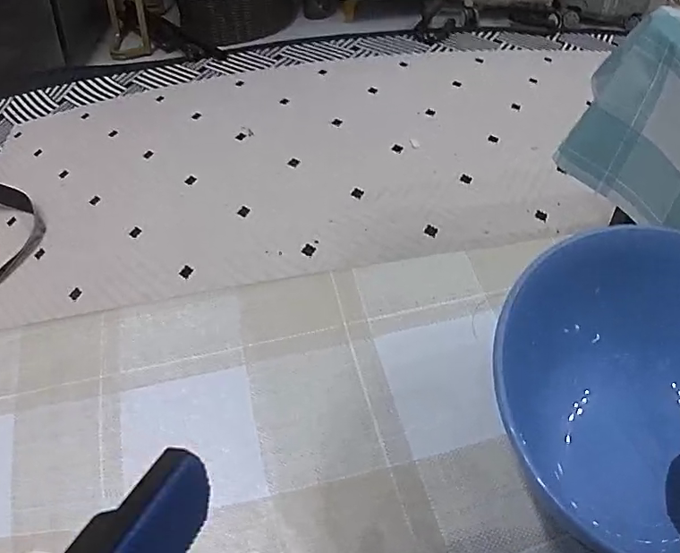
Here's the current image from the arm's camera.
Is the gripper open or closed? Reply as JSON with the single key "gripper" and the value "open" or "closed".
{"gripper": "open"}
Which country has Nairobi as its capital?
Kenya
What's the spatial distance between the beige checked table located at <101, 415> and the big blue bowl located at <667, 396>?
approx. 12.0 inches
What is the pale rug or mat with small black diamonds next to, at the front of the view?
a table with a checked cover
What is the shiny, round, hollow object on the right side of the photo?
It is a blue bowl.
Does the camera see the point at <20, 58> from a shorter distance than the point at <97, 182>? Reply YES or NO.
NO
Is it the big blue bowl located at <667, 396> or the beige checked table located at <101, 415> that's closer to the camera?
the big blue bowl
